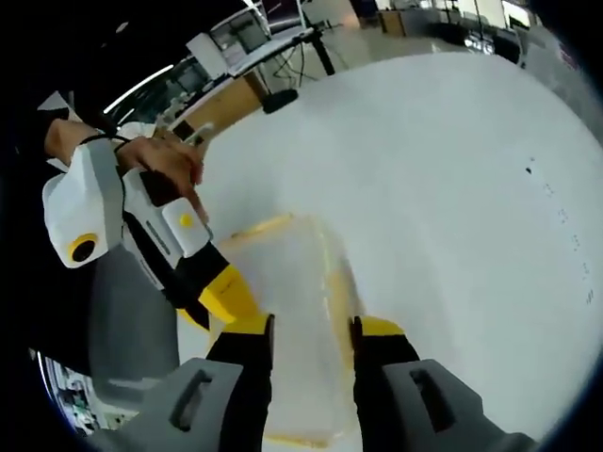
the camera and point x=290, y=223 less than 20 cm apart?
No.
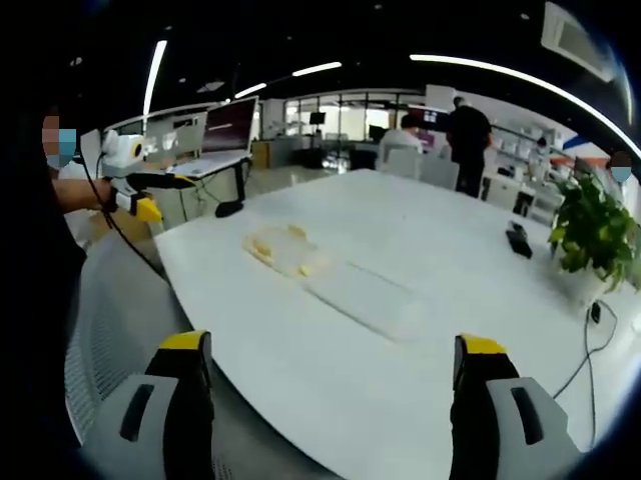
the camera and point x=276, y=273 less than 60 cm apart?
Yes.
